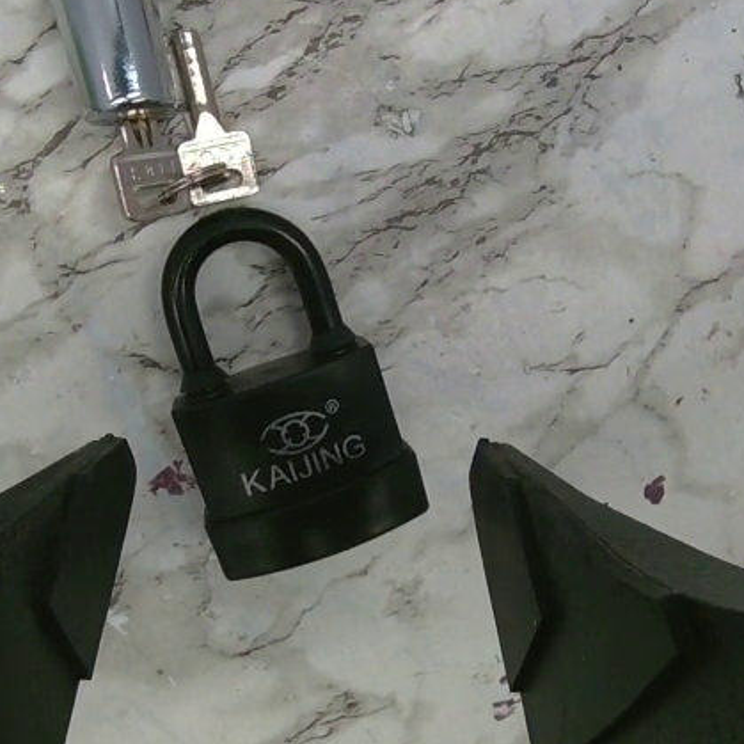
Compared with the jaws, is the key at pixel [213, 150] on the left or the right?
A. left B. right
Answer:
A
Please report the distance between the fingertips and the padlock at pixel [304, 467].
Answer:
2.3 cm
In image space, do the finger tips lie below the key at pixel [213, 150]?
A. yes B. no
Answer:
A
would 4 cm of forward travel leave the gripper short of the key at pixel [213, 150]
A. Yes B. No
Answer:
A
